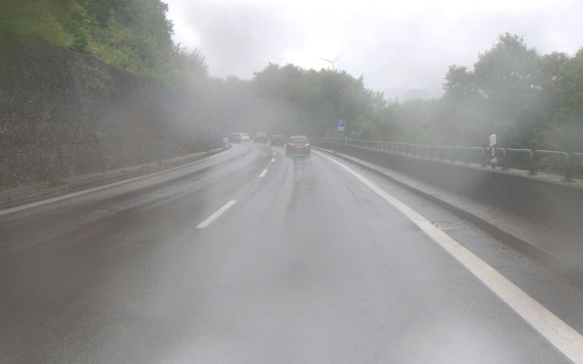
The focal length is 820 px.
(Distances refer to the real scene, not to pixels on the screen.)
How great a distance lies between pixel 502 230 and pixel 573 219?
1389mm

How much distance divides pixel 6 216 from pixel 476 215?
8767mm

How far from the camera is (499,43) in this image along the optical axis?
2366 inches

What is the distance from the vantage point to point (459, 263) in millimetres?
10270

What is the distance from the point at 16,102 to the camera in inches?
885

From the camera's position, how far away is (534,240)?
10.7 meters

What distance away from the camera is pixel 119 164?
106 feet

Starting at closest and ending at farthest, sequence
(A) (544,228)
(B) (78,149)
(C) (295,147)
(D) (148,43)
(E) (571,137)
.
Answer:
(A) (544,228)
(B) (78,149)
(E) (571,137)
(C) (295,147)
(D) (148,43)

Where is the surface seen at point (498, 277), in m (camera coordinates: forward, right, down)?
(9.02, 2.29, 1.01)

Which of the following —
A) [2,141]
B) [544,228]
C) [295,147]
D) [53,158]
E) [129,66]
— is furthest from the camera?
[295,147]

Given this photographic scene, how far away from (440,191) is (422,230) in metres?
7.58

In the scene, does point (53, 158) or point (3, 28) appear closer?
point (3, 28)

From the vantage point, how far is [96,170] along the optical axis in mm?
28490

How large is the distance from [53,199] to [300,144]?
42089 mm

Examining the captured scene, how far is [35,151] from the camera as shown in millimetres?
22702

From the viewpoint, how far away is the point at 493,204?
1635 cm

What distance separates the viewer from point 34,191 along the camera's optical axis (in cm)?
2072

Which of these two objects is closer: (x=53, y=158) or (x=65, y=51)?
(x=53, y=158)

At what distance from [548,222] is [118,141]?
77.0 feet

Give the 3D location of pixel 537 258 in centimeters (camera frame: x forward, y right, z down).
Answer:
(1013, 307, 92)

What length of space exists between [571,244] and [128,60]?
132 feet

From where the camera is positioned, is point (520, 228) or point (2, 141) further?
point (2, 141)

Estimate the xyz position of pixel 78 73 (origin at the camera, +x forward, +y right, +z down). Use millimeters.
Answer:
(29329, -7473, -3664)
